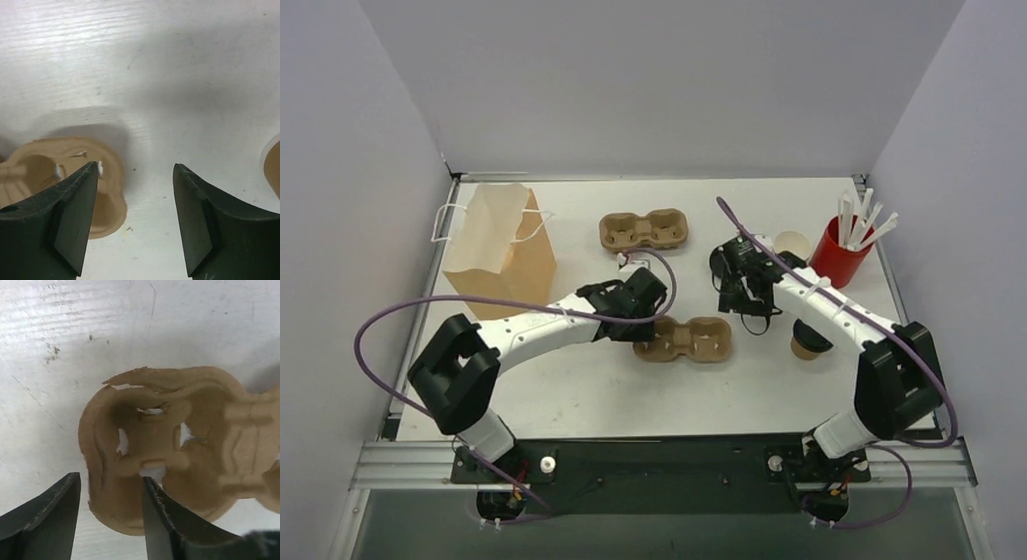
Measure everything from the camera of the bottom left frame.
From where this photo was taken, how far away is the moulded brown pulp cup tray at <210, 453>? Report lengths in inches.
~7.2 in

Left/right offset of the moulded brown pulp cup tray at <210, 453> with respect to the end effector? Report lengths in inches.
2.6 in to the right

